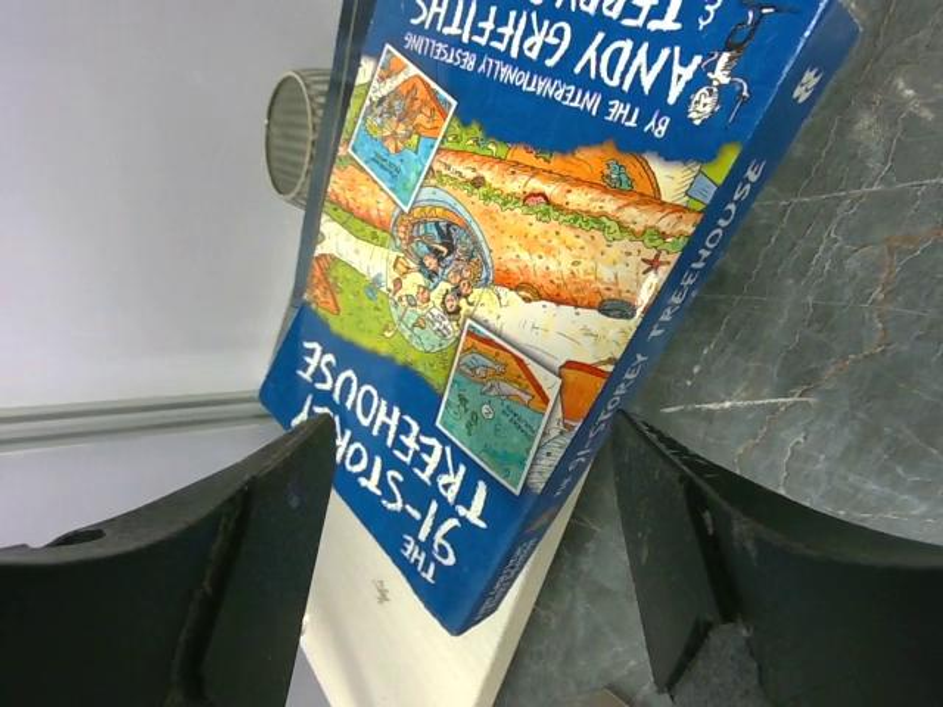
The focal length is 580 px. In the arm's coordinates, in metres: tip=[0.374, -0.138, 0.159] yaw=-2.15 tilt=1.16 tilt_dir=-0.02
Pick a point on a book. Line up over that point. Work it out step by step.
Book: pixel (545, 176)
Where the gripper would land: (528, 422)
Offset right in the image: about 0.010 m
Offset up in the image: about 0.066 m
Image right, in the arm's axes = (cos(yaw), sin(yaw)) = (cos(-2.15), sin(-2.15)) = (-0.547, -0.837)
Image up, in the arm's axes = (-sin(yaw), cos(yaw)) = (0.837, -0.547)
Move = offset right * image right + offset up * image up = 0.010 * (-0.547, -0.837) + 0.066 * (0.837, -0.547) = (0.050, -0.044) m
New position = tip + move = (0.374, -0.138) + (0.050, -0.044) = (0.424, -0.182) m
Distance to move = sqrt(0.050^2 + (-0.044)^2) = 0.067 m
Lined up to begin with (within 0.02 m)? 0.067 >= 0.02, so no
